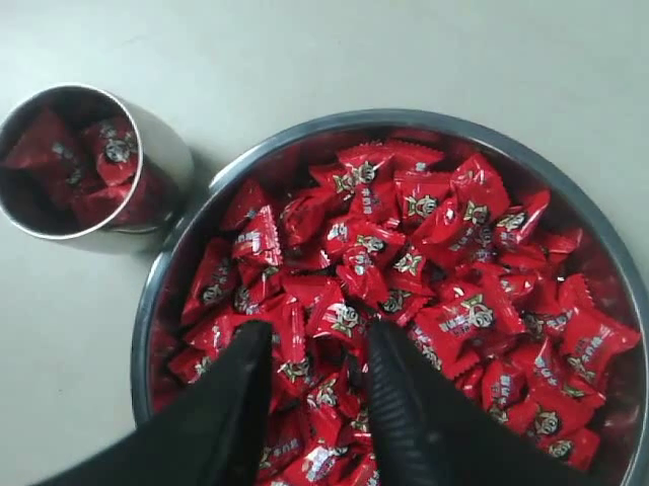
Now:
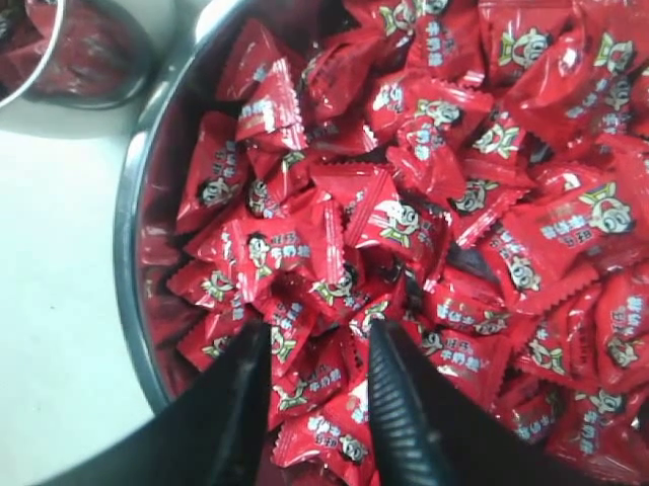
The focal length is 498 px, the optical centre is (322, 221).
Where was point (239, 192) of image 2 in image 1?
[228, 296]
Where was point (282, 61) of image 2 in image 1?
[267, 206]
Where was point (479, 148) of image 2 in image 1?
[397, 268]
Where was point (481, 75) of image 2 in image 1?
[397, 221]
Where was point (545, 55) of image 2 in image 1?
[435, 211]
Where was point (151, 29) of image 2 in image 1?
[178, 182]
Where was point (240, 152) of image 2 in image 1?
[232, 266]
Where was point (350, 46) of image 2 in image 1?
[313, 198]
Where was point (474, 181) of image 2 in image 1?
[395, 291]
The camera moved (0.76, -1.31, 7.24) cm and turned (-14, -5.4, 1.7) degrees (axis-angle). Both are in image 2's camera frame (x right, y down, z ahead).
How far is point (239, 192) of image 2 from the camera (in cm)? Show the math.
In image 1: (228, 296)
Lens distortion: small
With the camera's turn undone = (228, 296) rotated by (14, 5.4, -1.7) degrees = (277, 175)
Parallax in x = 277 − 239 = 38 px
Pixels from centre = 277 − 322 = -45 px
Depth = (focal length × move right − pixels from centre × move ahead) / parallax = (498 × 0.76 − (-45) × 7.24) / 38 = (378.48 − (-325.8)) / 38 = 704.28 / 38 = 18.5 cm
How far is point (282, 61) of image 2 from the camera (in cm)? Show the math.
In image 1: (267, 206)
Lens distortion: small
With the camera's turn undone = (267, 206) rotated by (14, 5.4, -1.7) degrees = (311, 82)
Parallax in x = 311 − 282 = 29 px
Pixels from centre = 311 − 322 = -11 px
Depth = (focal length × move right − pixels from centre × move ahead) / parallax = (498 × 0.76 − (-11) × 7.24) / 29 = (378.48 − (-79.64)) / 29 = 458.12 / 29 = 15.8 cm
